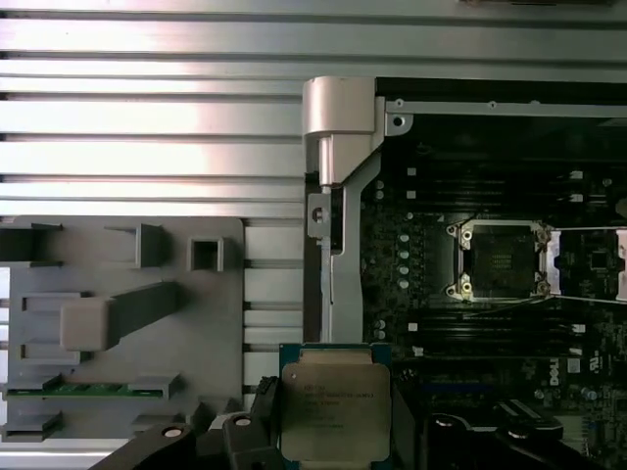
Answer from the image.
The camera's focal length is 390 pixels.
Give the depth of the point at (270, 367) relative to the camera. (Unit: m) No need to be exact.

0.37 meters

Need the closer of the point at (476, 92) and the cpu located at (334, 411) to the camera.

the cpu located at (334, 411)

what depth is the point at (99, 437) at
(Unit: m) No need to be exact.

0.36 meters

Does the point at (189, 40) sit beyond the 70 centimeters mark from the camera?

nope

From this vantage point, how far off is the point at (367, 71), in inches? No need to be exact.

15 inches

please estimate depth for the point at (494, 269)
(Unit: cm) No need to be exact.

35 centimeters

